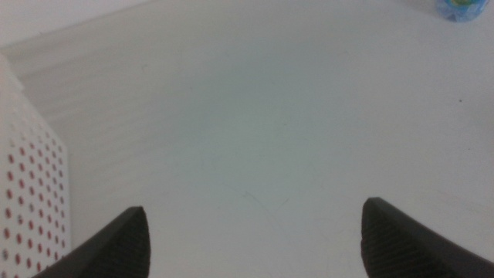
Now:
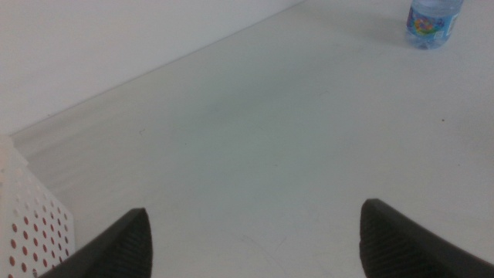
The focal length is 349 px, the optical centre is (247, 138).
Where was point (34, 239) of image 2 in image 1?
[30, 171]
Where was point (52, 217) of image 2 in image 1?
[48, 149]
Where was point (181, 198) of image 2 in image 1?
[184, 145]
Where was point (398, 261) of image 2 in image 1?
on the gripper
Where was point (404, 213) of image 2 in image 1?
[409, 189]
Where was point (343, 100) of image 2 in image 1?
[362, 63]
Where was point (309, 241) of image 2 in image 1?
[312, 205]
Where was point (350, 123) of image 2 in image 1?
[366, 90]
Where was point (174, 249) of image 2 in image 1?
[174, 195]
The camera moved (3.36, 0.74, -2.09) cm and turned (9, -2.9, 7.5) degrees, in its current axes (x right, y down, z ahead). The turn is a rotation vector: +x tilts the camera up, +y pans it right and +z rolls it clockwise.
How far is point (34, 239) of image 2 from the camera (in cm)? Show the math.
Match in image 1: (30, 171)
Lens distortion: small
With the camera's turn undone = (30, 171) rotated by (-9, 2.9, -7.5) degrees = (57, 253)
Parallax in x = 57 - 34 = 23 px
Pixels from centre = 57 - 247 = -190 px
Depth = (focal length * move right - pixels from centre * move ahead) / parallax = (349 * 3.36 - (-190) * (-2.09)) / 23 = (1172.64 - 397.1) / 23 = 775.54 / 23 = 33.7 cm
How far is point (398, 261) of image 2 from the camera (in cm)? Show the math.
Match in image 1: it moves with the camera, so can't triangulate
Estimated depth ~ 9.3 cm
